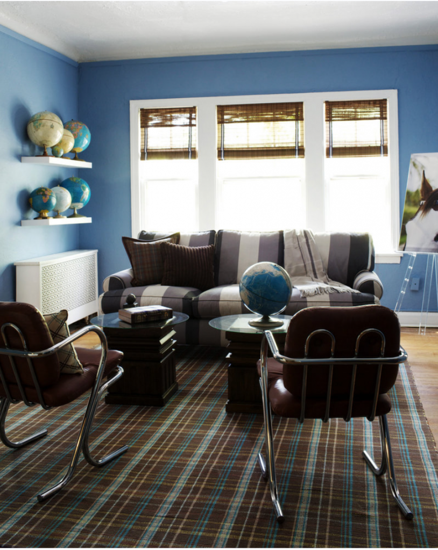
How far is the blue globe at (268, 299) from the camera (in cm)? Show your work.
Edges: (265, 261), (265, 328)
Actual size ≈ 36.4 cm
Size in the image = 328 - 261 = 67 px
Focal length ≈ 520 px
Depth = focal length * actual size / size in the image = 520 * 36.4 / 67 = 282.5 cm
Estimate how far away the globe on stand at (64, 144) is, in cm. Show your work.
Edges: (71, 132), (55, 156)
Actual size ≈ 28.4 cm
Size in the image = sqrt((71 - 55)^2 + (156 - 132)^2) = 29 px
Depth = focal length * actual size / size in the image = 520 * 28.4 / 29 = 509.2 cm
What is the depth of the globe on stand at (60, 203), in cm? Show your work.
Edges: (59, 185), (61, 218)
Actual size ≈ 31.4 cm
Size in the image = sqrt((61 - 59)^2 + (218 - 185)^2) = 33 px
Depth = focal length * actual size / size in the image = 520 * 31.4 / 33 = 494.8 cm
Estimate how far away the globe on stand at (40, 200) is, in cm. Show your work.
Edges: (42, 186), (42, 218)
Actual size ≈ 29.4 cm
Size in the image = 218 - 186 = 32 px
Depth = focal length * actual size / size in the image = 520 * 29.4 / 32 = 477.8 cm
